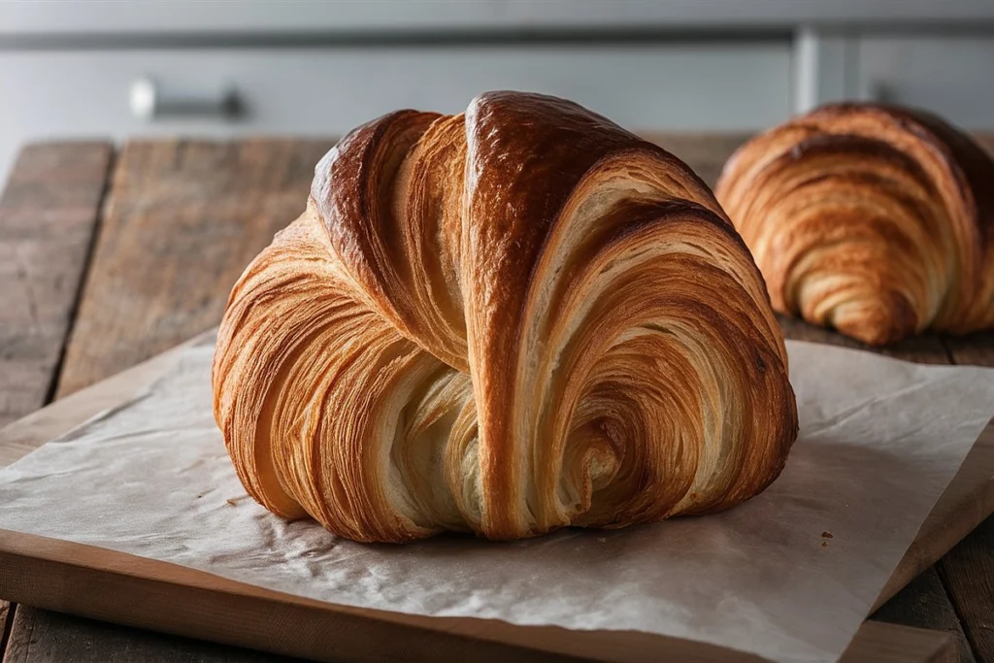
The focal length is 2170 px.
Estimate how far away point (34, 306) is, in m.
0.688
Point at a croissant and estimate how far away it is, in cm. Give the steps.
Position in the image: (503, 335)
Endpoints: (216, 347), (778, 327)
Span in pixels = √((778 - 216)² + (347 - 327)²) = 562 px
Physical span ≈ 13.5 cm
Distance = focal length · physical span / span in pixels = 2170 · 13.5 / 562 = 52.1 cm
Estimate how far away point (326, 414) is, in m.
0.522
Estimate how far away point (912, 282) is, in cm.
66.0
